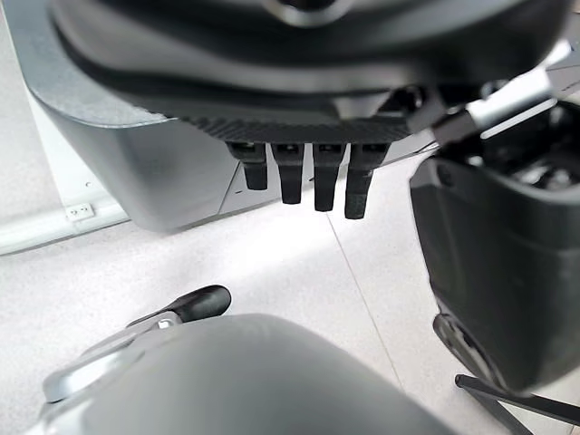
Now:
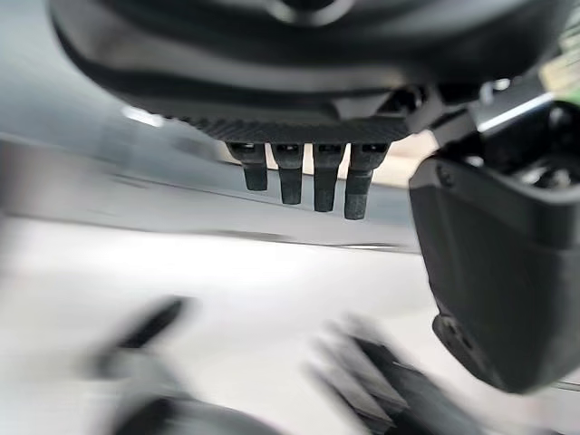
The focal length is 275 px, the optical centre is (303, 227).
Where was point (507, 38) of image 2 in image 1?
on the gripper
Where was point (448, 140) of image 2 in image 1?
on the gripper
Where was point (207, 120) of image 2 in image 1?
on the gripper
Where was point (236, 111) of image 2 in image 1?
on the gripper
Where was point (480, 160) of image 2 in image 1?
on the gripper
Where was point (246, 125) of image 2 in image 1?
on the gripper
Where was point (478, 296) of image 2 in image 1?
on the gripper
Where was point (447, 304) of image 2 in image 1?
on the gripper
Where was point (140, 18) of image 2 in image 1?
on the gripper
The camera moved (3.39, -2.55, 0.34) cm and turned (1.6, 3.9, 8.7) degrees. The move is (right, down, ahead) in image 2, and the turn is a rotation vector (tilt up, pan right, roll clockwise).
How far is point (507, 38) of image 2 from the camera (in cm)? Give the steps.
In image 1: it moves with the camera, so can't triangulate
Depth by eye ~ 4.2 cm
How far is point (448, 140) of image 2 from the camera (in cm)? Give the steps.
In image 1: it moves with the camera, so can't triangulate
Depth by eye ~ 5.9 cm
